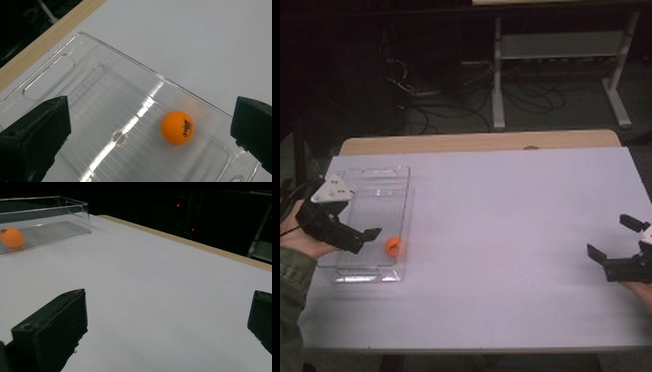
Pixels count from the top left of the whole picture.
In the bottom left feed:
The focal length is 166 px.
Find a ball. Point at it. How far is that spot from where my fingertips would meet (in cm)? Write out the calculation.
Where the fingertips would meet: pixel (163, 294), depth ≈ 11.2 cm
Ball: pixel (11, 237), depth ≈ 33.4 cm
Ahead = object depth - fingertip depth = 33.4 - 11.2 = 22.2 cm
Right of the fingertips ≈ -29.0 cm
Down from the fingertips ≈ -10.0 cm
Total distance = sqrt(ahead^2 + right^2 + down^2) = sqrt(22.2^2 + (-29.0)^2 + (-10.0)^2) = 37.9 cm
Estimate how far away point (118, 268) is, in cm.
31.8
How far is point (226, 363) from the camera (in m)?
0.170
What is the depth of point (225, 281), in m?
0.298
